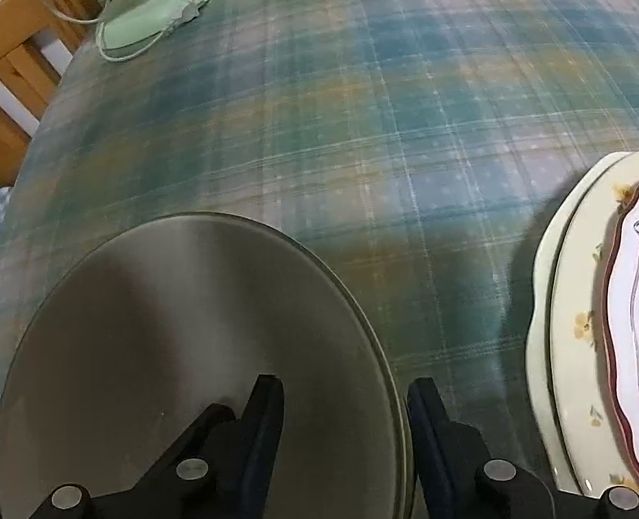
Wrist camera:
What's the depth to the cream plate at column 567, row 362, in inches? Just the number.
4.9
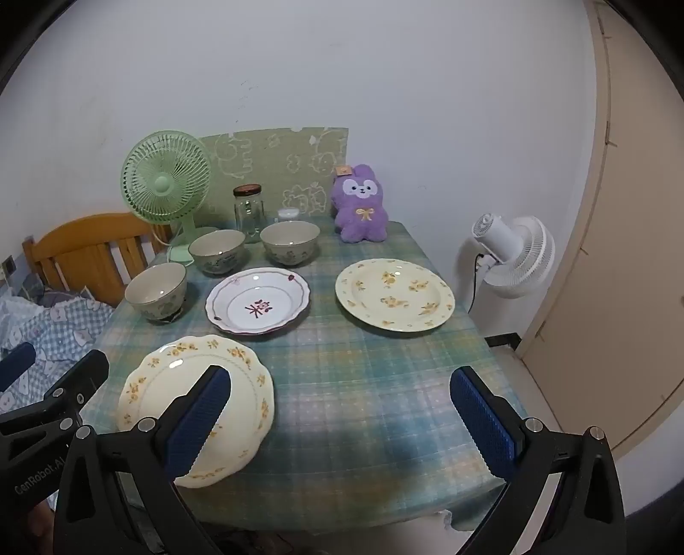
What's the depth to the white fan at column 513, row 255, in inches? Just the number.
26.2
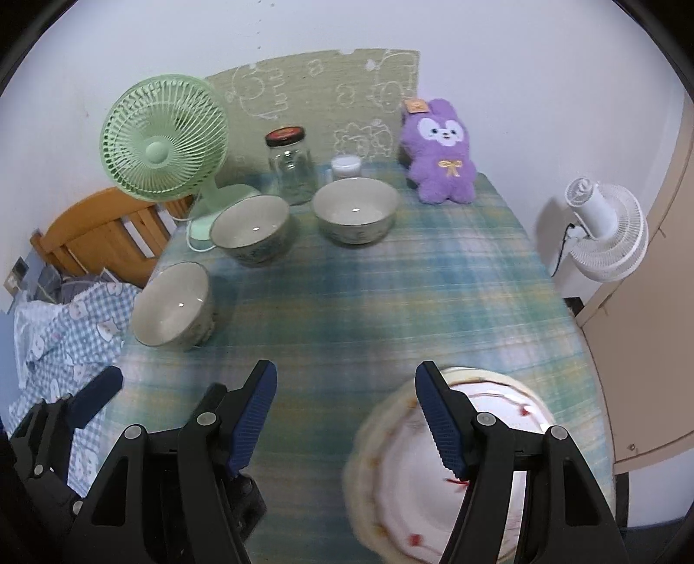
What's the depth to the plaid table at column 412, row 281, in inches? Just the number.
14.0
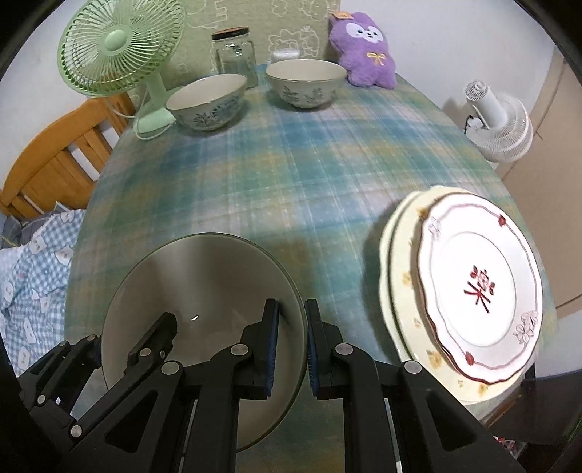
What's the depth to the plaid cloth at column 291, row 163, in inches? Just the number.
10.1
